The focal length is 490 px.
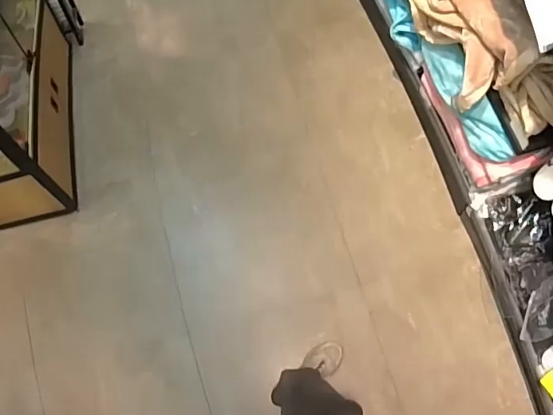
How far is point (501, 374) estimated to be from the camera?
59.15 inches

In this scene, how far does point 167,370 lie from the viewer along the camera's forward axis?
155.3 cm

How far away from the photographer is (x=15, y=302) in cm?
162.2

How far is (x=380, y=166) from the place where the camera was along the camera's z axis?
1.787 metres

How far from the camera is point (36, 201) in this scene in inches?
61.55

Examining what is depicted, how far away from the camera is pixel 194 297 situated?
1.659 m

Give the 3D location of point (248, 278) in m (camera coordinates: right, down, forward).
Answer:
(-0.096, 0.242, 1.671)

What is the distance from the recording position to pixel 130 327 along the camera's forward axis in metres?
1.597

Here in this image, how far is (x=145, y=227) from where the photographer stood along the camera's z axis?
173.8cm

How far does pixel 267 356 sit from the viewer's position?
5.230 ft
